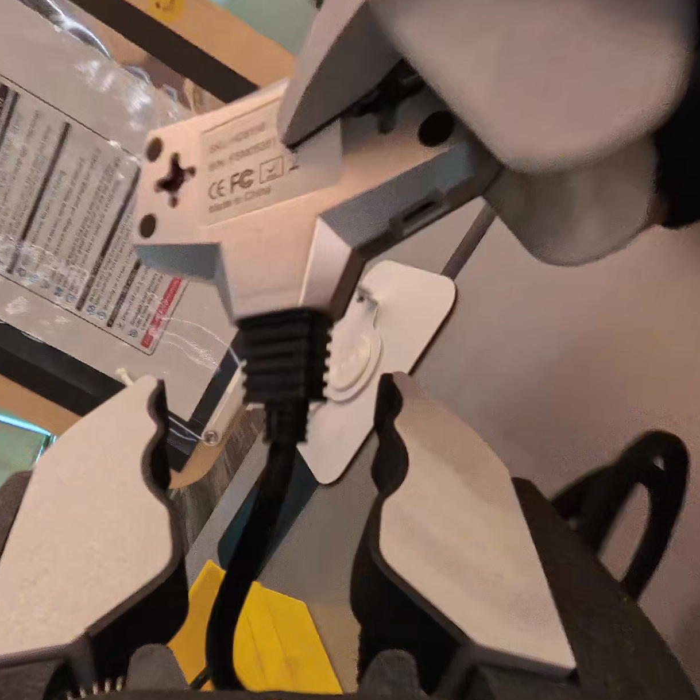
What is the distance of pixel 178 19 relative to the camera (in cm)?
33.1

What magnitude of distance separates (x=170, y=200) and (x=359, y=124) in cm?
5.5

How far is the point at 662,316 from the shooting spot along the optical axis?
0.947 ft

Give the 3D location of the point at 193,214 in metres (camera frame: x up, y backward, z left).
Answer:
(0.035, -0.122, 0.042)

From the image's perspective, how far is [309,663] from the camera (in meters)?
0.318

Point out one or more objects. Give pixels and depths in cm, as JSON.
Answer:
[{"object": "yellow bin", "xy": [265, 633], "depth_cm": 31.1}, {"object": "white stand", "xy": [416, 312], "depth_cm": 45.6}, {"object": "silver HDMI switch", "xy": [253, 191], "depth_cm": 11.6}]

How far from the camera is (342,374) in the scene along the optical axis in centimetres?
49.4

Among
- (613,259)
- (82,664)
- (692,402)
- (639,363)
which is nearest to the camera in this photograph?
(82,664)

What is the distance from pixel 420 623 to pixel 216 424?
30.9 centimetres

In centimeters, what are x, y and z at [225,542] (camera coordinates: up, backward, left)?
(-25.0, -54.8, 16.3)

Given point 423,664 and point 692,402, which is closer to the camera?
point 423,664

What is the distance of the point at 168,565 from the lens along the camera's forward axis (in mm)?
64

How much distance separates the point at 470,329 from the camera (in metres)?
0.398

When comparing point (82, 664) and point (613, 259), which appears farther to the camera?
point (613, 259)

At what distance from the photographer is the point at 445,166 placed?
0.102 m

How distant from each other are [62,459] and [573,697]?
9.0cm

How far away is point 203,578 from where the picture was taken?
34.6 cm

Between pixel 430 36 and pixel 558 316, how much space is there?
0.284m
